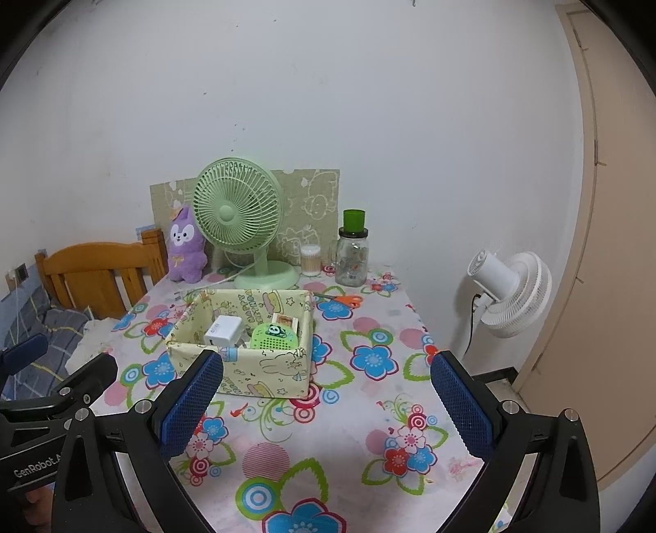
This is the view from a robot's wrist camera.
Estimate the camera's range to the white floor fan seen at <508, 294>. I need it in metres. 0.612 metres
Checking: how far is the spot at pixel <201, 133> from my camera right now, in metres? 0.569 metres
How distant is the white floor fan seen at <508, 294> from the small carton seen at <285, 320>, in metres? 0.644 metres
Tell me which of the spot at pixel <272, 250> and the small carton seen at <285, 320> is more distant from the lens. the spot at pixel <272, 250>
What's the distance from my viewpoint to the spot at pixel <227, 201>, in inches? 18.0 inches
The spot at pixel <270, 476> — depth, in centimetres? 22.3 centimetres
